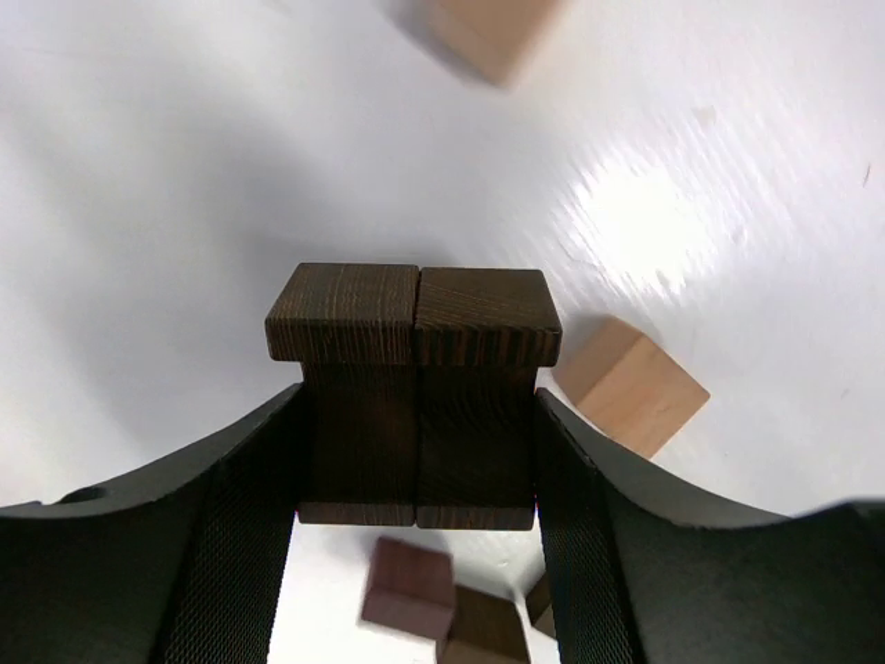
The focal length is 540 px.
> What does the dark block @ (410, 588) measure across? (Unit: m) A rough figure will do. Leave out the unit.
0.03
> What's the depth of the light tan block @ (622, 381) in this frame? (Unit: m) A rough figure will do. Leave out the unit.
0.16
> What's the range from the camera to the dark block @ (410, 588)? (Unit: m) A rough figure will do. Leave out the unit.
0.18
